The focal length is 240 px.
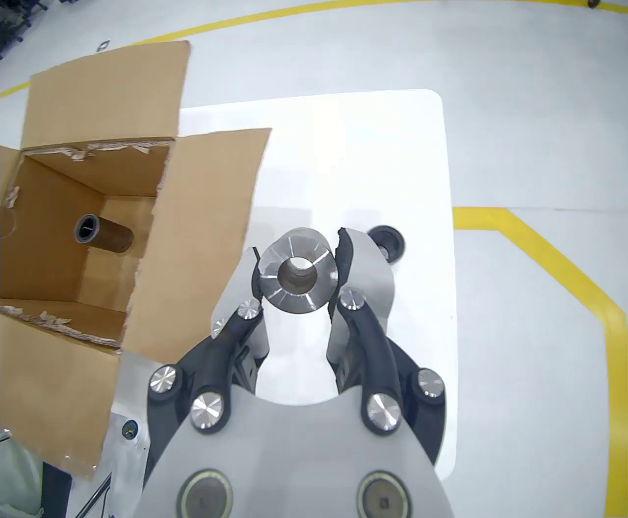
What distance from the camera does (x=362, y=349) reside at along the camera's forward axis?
0.239 feet

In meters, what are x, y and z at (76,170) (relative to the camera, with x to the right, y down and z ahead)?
(-0.372, -0.130, 0.357)

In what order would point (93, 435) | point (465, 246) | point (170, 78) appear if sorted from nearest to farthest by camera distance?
1. point (93, 435)
2. point (170, 78)
3. point (465, 246)

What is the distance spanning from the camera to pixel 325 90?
1.220 m

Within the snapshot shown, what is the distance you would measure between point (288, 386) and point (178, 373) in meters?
0.302

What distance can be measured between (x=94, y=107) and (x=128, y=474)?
33.42 inches

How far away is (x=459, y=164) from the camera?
978 mm

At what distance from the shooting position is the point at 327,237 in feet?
1.222

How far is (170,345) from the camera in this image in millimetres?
198

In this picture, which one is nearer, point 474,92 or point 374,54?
point 474,92

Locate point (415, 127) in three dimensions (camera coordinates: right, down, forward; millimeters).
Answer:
(185, -208, 386)

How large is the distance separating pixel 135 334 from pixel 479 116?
143.3cm

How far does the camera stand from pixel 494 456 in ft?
2.281

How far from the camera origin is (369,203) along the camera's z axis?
372 mm

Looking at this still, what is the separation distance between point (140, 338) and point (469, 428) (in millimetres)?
1024

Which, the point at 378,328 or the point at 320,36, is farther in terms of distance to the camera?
the point at 320,36

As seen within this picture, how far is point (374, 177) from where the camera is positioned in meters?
0.380

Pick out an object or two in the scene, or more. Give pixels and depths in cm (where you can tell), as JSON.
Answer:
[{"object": "tube", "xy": [105, 236], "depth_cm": 37.3}, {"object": "silvery metal cylinder", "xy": [298, 275]}]
